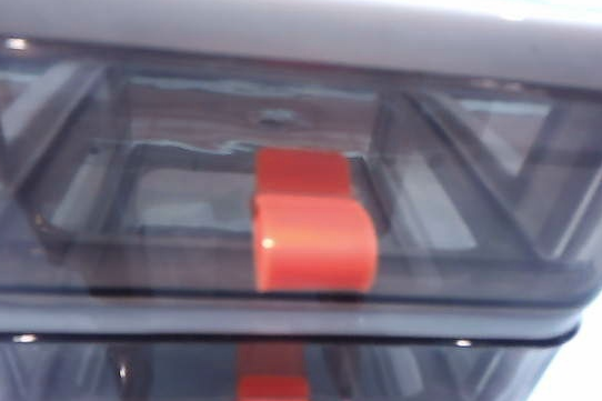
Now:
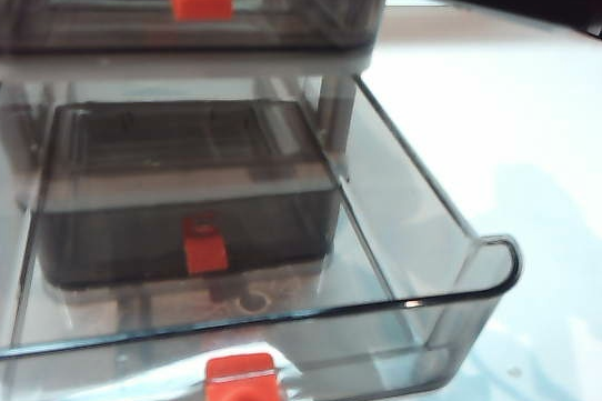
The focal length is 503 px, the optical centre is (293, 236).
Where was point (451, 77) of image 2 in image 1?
hidden
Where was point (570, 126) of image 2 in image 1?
out of view
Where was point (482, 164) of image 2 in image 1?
out of view
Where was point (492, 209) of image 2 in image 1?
out of view
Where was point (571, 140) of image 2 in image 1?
out of view
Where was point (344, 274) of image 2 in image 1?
out of view
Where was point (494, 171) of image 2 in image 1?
out of view
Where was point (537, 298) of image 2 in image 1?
out of view
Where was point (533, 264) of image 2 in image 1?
out of view
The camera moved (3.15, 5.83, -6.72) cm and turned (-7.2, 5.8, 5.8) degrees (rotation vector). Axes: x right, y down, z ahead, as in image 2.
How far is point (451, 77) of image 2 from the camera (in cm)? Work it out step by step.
In image 1: hidden, so can't triangulate
Depth by eye ≈ 45.9 cm
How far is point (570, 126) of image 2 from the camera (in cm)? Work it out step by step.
In image 1: out of view, so can't triangulate
Depth by eye ≈ 40.2 cm
